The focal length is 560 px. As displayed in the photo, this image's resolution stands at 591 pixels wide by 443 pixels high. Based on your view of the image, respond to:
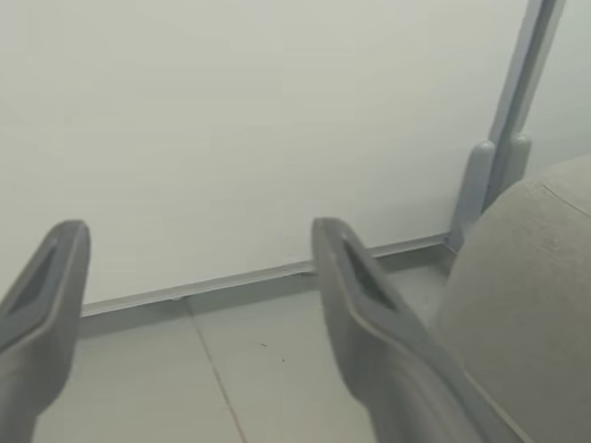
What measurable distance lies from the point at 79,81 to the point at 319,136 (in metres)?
0.321

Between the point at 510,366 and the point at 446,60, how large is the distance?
0.409 m

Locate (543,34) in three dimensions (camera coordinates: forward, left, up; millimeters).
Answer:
(830, -351, 267)

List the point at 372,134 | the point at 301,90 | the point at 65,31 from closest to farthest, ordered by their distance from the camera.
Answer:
the point at 65,31
the point at 301,90
the point at 372,134

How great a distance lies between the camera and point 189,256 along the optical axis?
74.9 cm

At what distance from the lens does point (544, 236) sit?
0.543m

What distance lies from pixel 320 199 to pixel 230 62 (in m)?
0.256

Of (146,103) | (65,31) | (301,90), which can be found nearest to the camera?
(65,31)

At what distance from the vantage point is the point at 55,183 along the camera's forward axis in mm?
601

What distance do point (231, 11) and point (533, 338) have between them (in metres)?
0.444

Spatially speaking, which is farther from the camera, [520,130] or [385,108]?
[520,130]

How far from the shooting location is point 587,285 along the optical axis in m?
0.501

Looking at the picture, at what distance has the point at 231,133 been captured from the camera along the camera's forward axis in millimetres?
676

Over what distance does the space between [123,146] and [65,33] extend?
0.143 metres

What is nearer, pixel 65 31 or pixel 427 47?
pixel 65 31

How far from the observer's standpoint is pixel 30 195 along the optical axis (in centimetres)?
59.4

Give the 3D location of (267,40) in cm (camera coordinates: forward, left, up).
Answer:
(63.2, 3.2, 20.9)

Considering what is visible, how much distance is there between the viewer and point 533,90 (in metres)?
0.882

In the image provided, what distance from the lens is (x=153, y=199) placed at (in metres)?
0.673

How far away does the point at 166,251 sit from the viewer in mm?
726

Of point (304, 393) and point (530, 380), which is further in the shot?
point (304, 393)

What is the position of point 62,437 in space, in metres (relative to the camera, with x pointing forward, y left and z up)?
(0.630, 0.274, -0.257)

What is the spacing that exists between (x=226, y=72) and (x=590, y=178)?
1.259 ft
